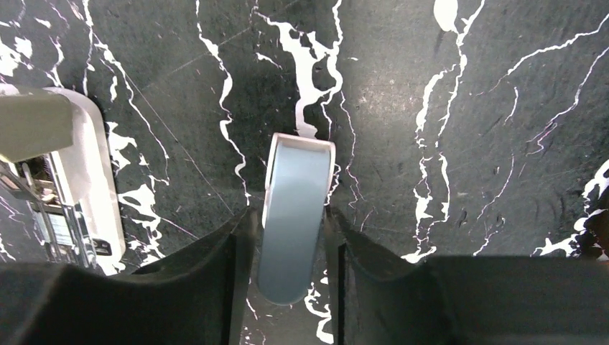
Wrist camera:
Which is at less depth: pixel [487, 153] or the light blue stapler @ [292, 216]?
The light blue stapler @ [292, 216].
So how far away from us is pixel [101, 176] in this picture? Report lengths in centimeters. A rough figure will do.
15 centimeters.
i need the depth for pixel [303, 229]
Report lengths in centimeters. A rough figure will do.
13 centimeters.
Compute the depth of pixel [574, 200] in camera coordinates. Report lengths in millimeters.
163 millimeters.
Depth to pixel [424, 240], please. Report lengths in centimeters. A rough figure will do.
18 centimeters.
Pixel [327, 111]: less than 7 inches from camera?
Yes.
